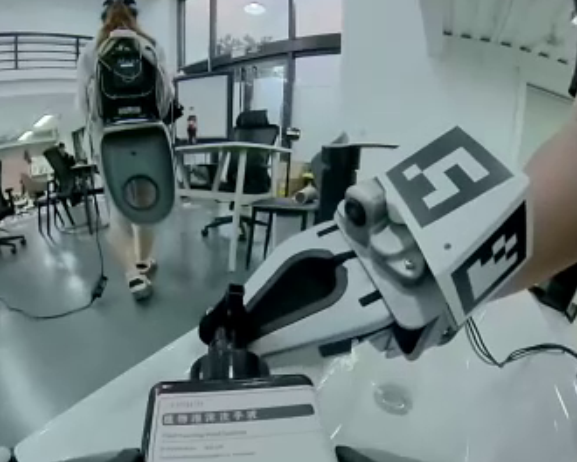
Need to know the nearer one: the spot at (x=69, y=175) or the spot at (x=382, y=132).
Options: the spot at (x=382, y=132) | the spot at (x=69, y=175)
the spot at (x=69, y=175)
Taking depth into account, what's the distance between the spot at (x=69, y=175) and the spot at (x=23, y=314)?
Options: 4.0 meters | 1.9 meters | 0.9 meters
1.9 meters
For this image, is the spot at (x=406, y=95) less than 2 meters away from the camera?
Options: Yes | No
No
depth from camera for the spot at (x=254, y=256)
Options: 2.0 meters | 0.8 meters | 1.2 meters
2.0 meters
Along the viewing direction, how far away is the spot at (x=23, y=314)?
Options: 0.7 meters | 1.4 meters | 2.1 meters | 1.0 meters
1.0 meters
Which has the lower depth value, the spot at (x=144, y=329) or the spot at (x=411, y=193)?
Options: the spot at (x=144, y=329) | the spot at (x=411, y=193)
the spot at (x=411, y=193)
